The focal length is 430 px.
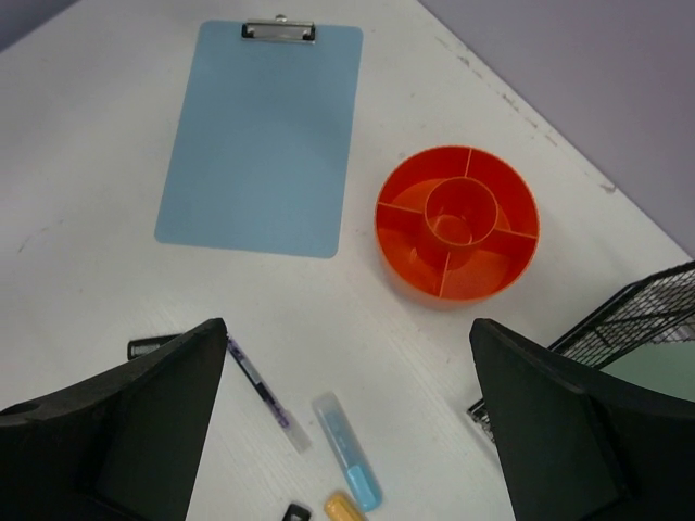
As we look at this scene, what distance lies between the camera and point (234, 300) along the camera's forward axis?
1.559 ft

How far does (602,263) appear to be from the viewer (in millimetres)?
463

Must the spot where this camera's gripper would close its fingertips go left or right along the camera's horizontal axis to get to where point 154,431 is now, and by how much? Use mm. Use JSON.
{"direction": "left", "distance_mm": 43}

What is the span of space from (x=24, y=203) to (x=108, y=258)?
137mm

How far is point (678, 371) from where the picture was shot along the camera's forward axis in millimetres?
425

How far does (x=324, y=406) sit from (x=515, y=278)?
0.23 metres

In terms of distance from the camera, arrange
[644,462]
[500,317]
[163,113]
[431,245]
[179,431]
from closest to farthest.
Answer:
[644,462], [179,431], [431,245], [500,317], [163,113]

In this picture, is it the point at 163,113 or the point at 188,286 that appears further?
the point at 163,113

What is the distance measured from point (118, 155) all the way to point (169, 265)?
0.530 ft

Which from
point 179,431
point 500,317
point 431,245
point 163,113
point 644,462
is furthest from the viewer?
point 163,113

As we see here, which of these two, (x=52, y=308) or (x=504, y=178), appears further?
(x=52, y=308)

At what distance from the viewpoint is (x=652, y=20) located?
338mm

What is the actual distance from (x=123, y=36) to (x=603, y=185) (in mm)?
636

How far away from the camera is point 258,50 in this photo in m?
0.55

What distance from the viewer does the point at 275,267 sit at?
18.93 inches

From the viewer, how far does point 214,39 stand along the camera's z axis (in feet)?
1.82

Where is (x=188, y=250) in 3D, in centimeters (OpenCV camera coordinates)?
(-19.0, -1.5, 49.1)

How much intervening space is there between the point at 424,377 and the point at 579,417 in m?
0.38

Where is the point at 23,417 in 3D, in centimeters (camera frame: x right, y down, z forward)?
(-5.3, 2.5, 6.8)

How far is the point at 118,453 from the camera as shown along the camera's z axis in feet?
0.27

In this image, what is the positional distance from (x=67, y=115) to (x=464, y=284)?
53.5cm

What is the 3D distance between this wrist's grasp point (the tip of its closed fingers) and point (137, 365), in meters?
0.07

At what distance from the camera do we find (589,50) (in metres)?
0.40

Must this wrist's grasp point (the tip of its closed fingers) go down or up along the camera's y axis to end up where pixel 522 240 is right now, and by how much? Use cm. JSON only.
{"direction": "up", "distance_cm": 4.4}

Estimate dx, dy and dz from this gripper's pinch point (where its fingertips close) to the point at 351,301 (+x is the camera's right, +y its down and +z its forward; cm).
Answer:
(0.0, 1.8, 31.9)

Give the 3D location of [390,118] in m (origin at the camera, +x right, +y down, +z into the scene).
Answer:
(0.045, -0.175, 0.515)
